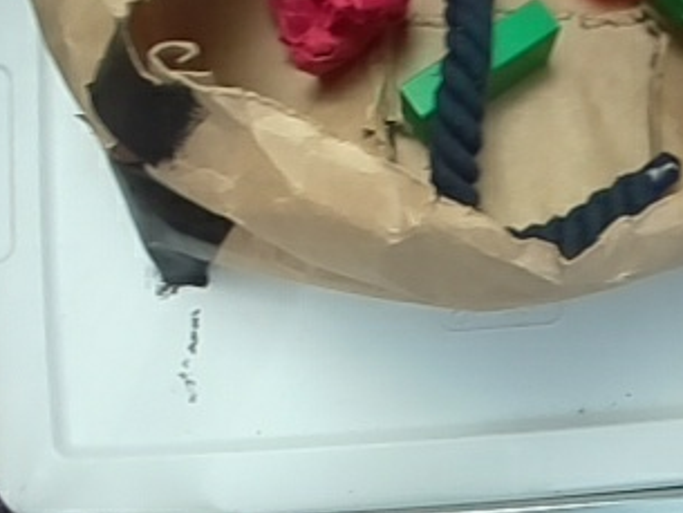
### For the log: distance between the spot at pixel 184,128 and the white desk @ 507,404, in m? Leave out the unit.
0.164

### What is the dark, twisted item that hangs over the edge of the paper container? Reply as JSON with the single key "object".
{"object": "rope handle"}

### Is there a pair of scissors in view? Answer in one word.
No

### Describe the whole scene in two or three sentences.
A brown paper bag sits open on a white plastic surface, with a dark twisted rope handle and black tape on its side. Inside it are a crumpled pinkish-red item and a green rectangular block, with bits of other colourful things at the top edge of the view.

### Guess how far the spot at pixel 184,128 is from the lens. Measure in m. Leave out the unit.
0.179

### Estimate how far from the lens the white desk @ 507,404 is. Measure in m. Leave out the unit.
0.276

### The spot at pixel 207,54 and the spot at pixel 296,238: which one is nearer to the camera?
spot at pixel 296,238

